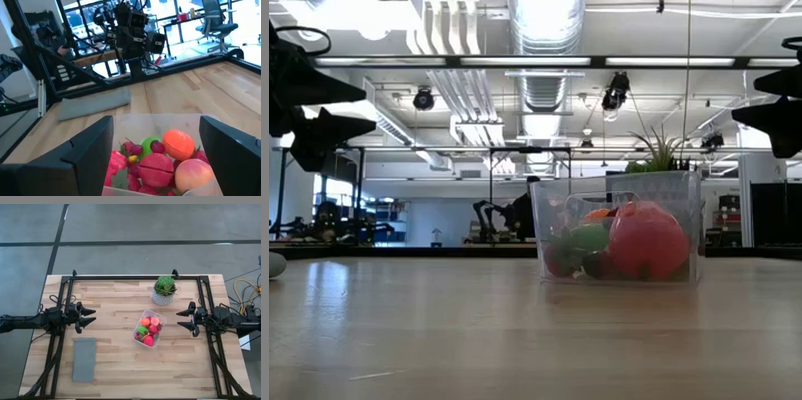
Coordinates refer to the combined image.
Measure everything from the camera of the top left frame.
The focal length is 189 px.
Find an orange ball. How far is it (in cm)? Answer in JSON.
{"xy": [178, 143], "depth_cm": 28.7}
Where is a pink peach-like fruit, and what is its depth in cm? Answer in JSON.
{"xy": [193, 176], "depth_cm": 23.8}
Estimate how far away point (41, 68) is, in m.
0.720
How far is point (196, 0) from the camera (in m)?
3.934
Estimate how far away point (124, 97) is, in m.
0.637
